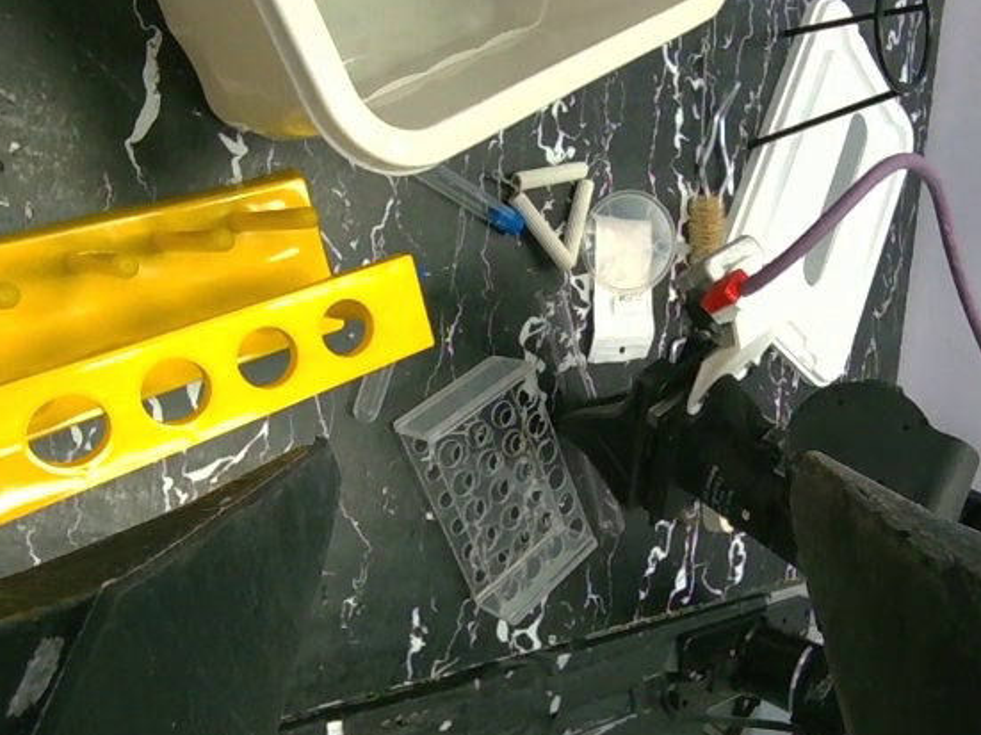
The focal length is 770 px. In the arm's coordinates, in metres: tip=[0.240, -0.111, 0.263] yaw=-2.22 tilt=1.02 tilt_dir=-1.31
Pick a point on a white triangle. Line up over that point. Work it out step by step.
White triangle: pixel (549, 177)
Where the gripper would land: (236, 362)
Gap right in the picture ≈ 0.218 m
Gap up in the picture ≈ 0.080 m
Picture right, in the arm's axes = (cos(yaw), sin(yaw)) = (cos(-2.22), sin(-2.22)) = (-0.605, -0.797)
Picture up, in the arm's axes = (-sin(yaw), cos(yaw)) = (0.797, -0.605)
Move = gap right * picture right + gap up * picture up = 0.218 * (-0.605, -0.797) + 0.080 * (0.797, -0.605) = (-0.068, -0.222) m
Goal = tip + move = (0.240, -0.111) + (-0.068, -0.222) = (0.172, -0.333) m
Distance to move = sqrt((-0.068)^2 + (-0.222)^2) = 0.232 m
Lined up before moving (within 0.02 m)? 0.232 >= 0.02, so no
